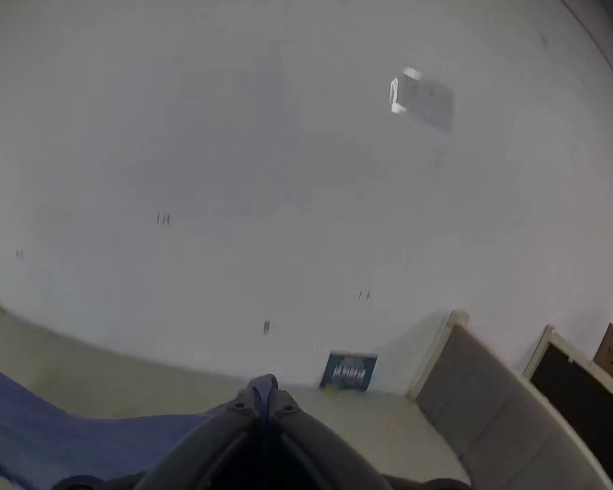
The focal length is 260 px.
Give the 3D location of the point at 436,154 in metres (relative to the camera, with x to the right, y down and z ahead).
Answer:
(0.393, -0.278, 0.713)

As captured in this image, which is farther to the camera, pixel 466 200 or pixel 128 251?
pixel 466 200

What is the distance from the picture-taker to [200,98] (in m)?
0.601

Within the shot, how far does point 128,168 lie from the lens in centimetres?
60.4

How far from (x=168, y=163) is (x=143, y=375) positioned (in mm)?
618

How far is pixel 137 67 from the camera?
54.9cm

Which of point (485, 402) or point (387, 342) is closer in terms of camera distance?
point (485, 402)

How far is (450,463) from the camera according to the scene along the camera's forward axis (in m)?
0.462

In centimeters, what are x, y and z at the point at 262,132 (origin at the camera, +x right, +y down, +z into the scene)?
(-10.5, -29.5, 64.3)

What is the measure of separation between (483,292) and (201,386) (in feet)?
3.291

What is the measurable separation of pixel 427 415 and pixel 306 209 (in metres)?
0.751

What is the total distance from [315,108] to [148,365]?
0.899 meters

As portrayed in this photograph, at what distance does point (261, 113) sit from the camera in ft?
2.075

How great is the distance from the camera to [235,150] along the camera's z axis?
0.641 metres

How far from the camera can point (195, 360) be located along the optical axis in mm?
731

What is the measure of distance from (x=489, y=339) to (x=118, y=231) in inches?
54.27

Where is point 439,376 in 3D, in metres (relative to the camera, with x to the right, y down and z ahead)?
(0.447, 0.405, 0.715)

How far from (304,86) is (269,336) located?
0.719 meters

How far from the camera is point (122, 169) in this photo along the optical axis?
1.971ft

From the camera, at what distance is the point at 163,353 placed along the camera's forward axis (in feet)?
2.336
